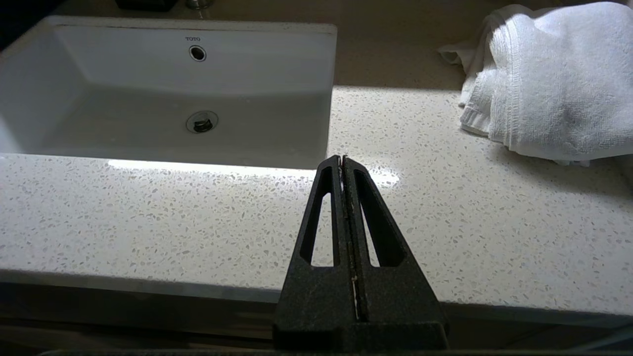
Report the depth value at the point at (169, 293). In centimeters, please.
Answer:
around 23.6 cm
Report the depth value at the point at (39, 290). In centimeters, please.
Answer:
around 25.8 cm
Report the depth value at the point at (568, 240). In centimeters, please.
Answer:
around 24.5 cm
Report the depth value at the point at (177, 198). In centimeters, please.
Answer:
around 27.8 cm
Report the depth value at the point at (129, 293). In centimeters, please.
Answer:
around 24.4 cm
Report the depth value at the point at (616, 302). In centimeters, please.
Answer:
around 21.6 cm
